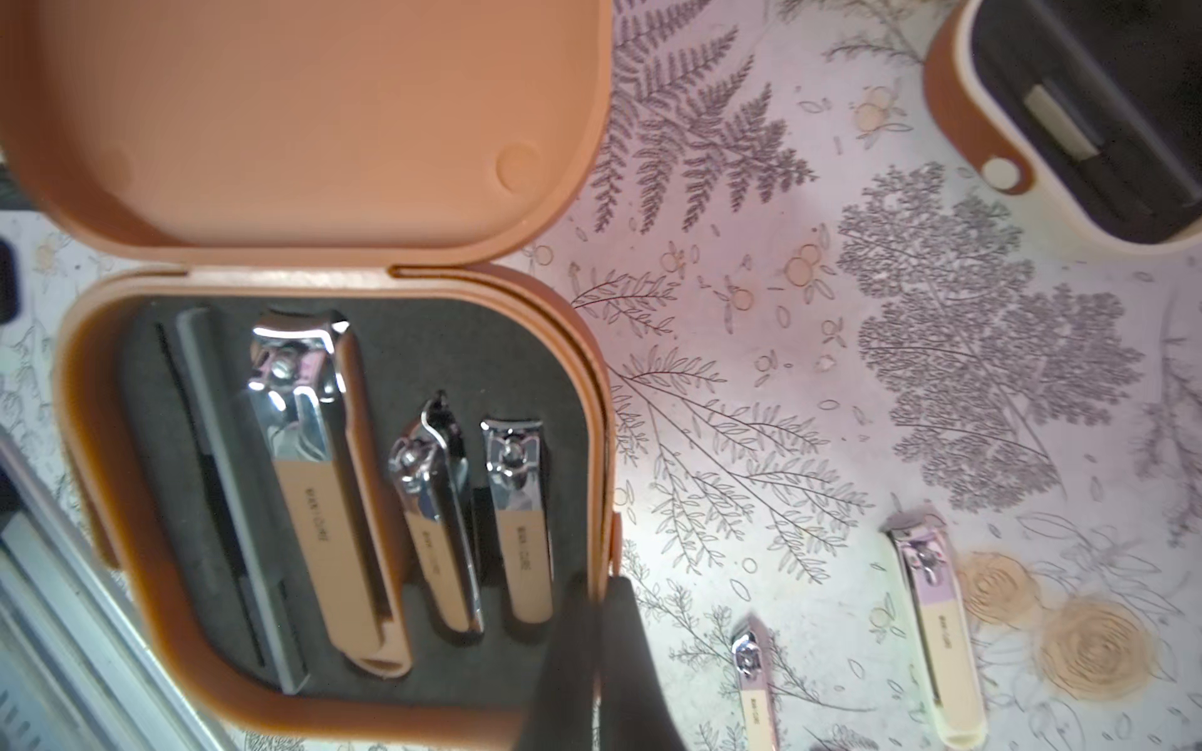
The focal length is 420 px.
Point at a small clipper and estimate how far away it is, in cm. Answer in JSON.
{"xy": [511, 439], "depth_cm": 8.9}
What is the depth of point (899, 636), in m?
0.177
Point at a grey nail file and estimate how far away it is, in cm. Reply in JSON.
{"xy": [215, 397], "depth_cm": 8.7}
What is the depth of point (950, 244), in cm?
16.4
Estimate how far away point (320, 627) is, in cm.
10.7
